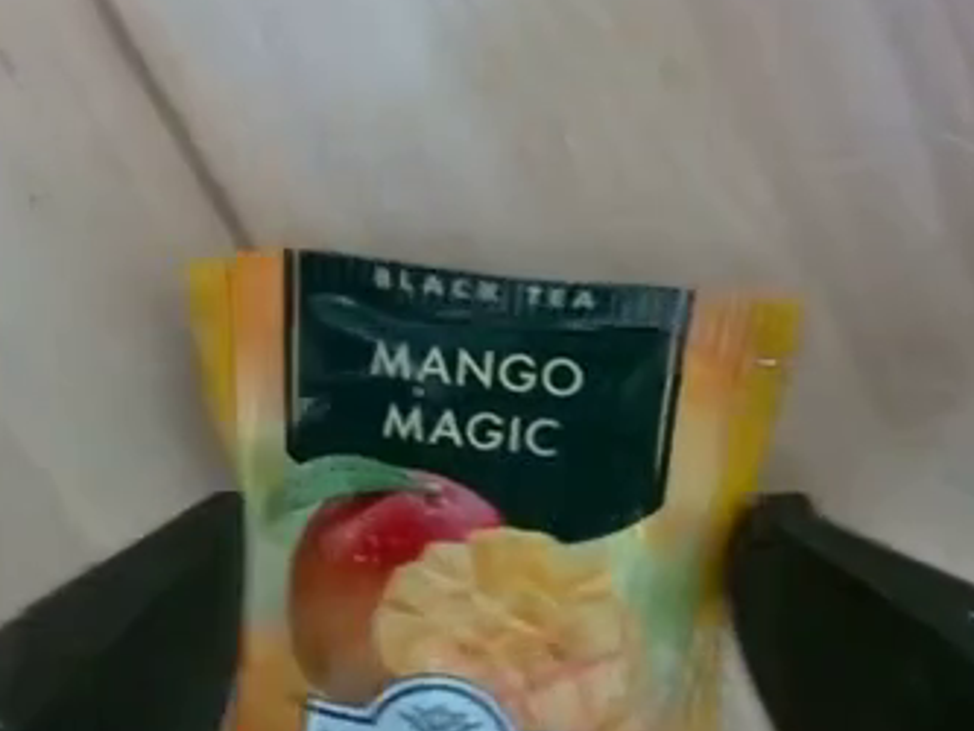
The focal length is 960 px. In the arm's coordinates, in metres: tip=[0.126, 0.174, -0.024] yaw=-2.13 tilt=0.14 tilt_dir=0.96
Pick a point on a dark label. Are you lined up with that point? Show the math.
Dark label: pixel (492, 381)
Spot straight below the gripper: (511, 539)
Error right in the picture ≈ -0.002 m
Error up in the picture ≈ 0.026 m
Picture right, in the arm's axes = (cos(yaw), sin(yaw)) = (cos(-2.13), sin(-2.13)) = (-0.531, -0.848)
Picture up, in the arm's axes = (-sin(yaw), cos(yaw)) = (0.848, -0.531)
Move = error right × picture right + error up × picture up = -0.002 × (-0.531, -0.848) + 0.026 × (0.848, -0.531) = (0.023, -0.012) m
Goal = tip + move = (0.126, 0.174) + (0.023, -0.012) = (0.149, 0.162) m
Length of the move = √(0.023² + (-0.012)²) = 0.026 m
Lined up (within 0.02 m)? 0.026 ≥ 0.02, so no
